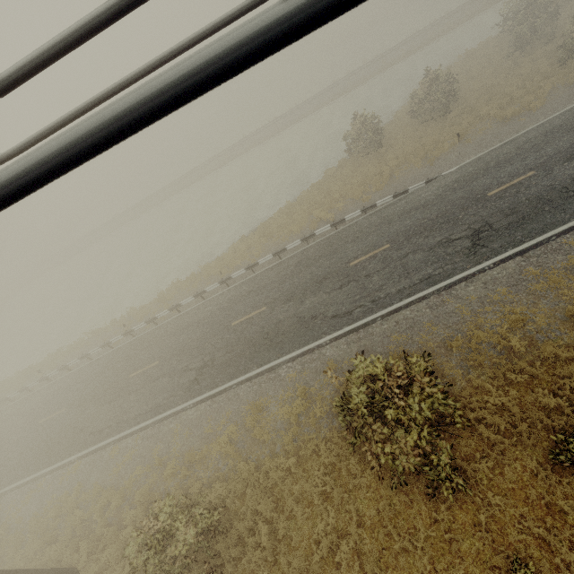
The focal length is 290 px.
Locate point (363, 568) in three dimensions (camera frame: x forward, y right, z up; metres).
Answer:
(7.85, 2.10, -7.69)

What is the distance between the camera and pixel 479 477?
7.99m

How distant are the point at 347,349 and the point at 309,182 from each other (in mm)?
17784

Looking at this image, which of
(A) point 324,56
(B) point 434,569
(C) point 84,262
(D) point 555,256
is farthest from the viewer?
(A) point 324,56

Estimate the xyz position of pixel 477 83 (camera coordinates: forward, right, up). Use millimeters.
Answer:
(22109, 14682, 15649)

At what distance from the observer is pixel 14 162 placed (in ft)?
2.47

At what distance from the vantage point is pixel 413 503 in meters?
8.25

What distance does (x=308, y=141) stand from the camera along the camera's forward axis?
33188mm

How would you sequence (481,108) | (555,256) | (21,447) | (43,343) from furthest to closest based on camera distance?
(43,343), (481,108), (21,447), (555,256)

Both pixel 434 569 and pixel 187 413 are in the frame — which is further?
pixel 187 413

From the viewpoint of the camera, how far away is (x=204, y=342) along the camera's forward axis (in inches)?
648

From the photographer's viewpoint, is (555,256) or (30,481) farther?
(30,481)

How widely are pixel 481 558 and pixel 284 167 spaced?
31414mm

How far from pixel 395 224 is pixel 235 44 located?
16526mm

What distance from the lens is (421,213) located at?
50.5 feet

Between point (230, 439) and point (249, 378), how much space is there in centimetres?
267

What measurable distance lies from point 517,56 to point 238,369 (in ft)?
101

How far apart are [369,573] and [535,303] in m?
9.88

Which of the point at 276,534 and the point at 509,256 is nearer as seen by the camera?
the point at 276,534

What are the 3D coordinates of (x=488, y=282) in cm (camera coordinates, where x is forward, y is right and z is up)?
(1142, 801, 20)
